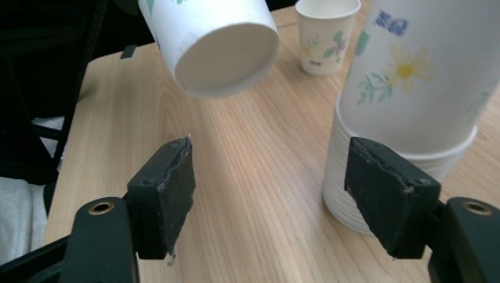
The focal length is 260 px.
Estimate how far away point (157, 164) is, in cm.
7.8
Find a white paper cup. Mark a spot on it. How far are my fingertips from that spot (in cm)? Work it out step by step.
Where the fingertips would meet: pixel (269, 156), depth ≈ 11.2 cm
White paper cup: pixel (216, 35), depth ≈ 10.1 cm
Ahead = object depth - fingertip depth = 10.1 - 11.2 = -1.1 cm
Right of the fingertips ≈ -2.2 cm
Down from the fingertips ≈ -4.8 cm
Total distance = √(ahead² + right² + down²) = √((-1.1)² + (-2.2)² + (-4.8)²) = 5.4 cm
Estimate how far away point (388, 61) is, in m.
0.105
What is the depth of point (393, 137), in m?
0.123
